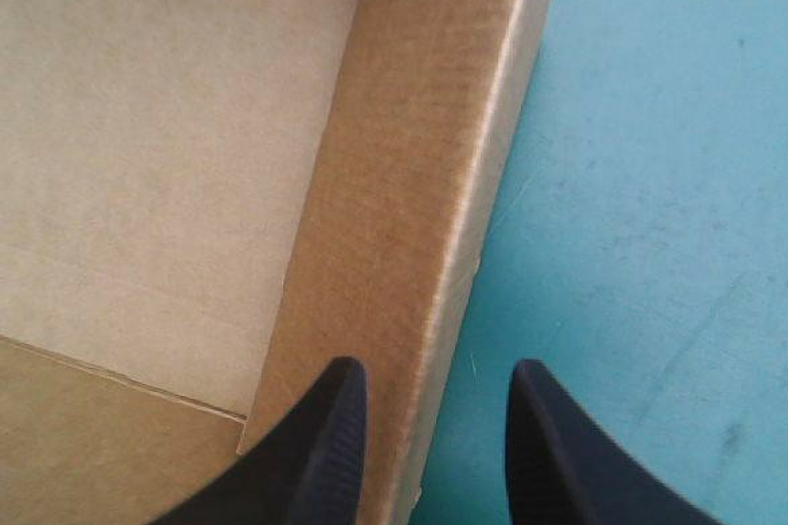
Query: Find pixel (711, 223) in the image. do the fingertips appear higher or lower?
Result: lower
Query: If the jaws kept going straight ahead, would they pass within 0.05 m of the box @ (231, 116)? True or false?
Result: false
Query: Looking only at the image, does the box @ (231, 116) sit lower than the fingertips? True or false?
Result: false
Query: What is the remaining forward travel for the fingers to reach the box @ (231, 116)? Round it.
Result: 0.17 m
